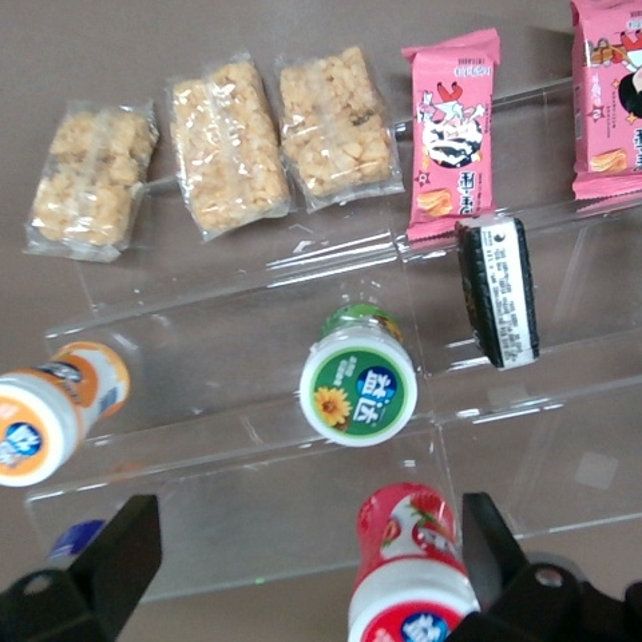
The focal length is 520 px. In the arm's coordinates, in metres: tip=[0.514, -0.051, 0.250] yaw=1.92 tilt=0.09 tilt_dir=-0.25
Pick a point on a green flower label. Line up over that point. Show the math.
Green flower label: pixel (359, 387)
Spot straight below the gripper: (337, 398)
Error right in the picture ≈ 0.011 m
Error up in the picture ≈ 0.006 m
Picture right, in the arm's axes = (cos(yaw), sin(yaw)) = (cos(1.92), sin(1.92)) = (-0.342, 0.940)
Picture up, in the arm's axes = (-sin(yaw), cos(yaw)) = (-0.940, -0.342)
Move = error right × picture right + error up × picture up = 0.011 × (-0.342, 0.940) + 0.006 × (-0.940, -0.342) = (-0.009, 0.008) m
Goal = tip + move = (0.514, -0.051) + (-0.009, 0.008) = (0.505, -0.043) m
Length of the move = √((-0.009)² + 0.008²) = 0.012 m
Lined up to begin with (within 0.02 m)? 0.012 < 0.02, so yes
